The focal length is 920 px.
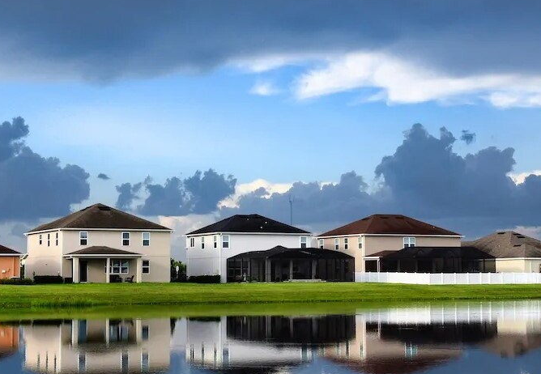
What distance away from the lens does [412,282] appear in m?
79.9

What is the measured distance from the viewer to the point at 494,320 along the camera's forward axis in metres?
47.2

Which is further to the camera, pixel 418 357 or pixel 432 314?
pixel 432 314

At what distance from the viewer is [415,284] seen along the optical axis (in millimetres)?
76969

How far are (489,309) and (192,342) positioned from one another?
27983 mm

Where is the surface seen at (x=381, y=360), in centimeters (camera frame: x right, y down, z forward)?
(338, 535, 2868)

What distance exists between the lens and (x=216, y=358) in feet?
97.1

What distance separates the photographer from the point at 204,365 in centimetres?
2761

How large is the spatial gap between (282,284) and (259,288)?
7.07 m

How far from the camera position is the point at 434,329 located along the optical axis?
40.8 m

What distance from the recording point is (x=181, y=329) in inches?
1590

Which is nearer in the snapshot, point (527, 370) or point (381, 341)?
point (527, 370)

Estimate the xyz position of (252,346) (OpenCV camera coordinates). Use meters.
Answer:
(-0.68, 5.82, 33.56)

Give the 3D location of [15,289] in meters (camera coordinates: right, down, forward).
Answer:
(-17.50, 7.06, 62.38)

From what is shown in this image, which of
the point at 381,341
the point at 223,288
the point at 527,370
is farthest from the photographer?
the point at 223,288

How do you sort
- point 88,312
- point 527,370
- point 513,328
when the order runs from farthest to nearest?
point 88,312, point 513,328, point 527,370

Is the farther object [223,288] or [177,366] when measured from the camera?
[223,288]

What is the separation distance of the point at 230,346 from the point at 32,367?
882 cm

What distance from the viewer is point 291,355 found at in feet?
99.7

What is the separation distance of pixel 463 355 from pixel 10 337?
17.4 meters

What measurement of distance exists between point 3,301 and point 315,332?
24.1 m

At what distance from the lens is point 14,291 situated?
200 feet

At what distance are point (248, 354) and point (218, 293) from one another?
1329 inches
